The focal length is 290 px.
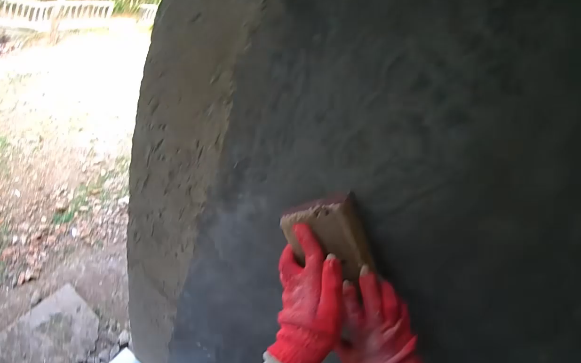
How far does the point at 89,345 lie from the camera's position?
48.34 inches

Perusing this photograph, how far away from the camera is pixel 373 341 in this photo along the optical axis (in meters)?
0.295

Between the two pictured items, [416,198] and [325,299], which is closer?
[325,299]

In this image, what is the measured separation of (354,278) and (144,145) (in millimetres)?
427

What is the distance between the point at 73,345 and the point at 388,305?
1871 mm

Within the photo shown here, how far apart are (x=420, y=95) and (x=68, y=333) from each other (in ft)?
6.714

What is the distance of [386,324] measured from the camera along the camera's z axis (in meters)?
0.300

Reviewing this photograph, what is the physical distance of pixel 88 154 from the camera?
8.903ft

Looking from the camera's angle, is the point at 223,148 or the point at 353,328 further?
the point at 223,148

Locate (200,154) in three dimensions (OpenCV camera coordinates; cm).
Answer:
(-14.0, -4.4, 44.0)

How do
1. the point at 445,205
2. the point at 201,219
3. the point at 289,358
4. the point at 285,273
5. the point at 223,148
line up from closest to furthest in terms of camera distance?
1. the point at 289,358
2. the point at 445,205
3. the point at 285,273
4. the point at 223,148
5. the point at 201,219

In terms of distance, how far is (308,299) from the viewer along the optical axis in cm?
30.0

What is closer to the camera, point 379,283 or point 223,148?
point 379,283

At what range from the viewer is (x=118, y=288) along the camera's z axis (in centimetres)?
172.8

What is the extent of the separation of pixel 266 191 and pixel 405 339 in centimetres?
27.5

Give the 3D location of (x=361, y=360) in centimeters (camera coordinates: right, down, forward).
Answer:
(9.0, 21.5, 29.6)

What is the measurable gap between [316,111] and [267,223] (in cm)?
18.5

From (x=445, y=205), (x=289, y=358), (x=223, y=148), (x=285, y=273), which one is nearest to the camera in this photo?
(x=289, y=358)

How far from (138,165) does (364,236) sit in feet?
1.458

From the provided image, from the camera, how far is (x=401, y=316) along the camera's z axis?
1.002 feet

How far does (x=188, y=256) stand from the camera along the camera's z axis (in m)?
0.560

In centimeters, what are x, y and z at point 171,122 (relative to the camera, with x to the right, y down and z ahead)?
(-19.3, -10.1, 44.0)

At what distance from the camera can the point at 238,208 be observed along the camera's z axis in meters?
0.446
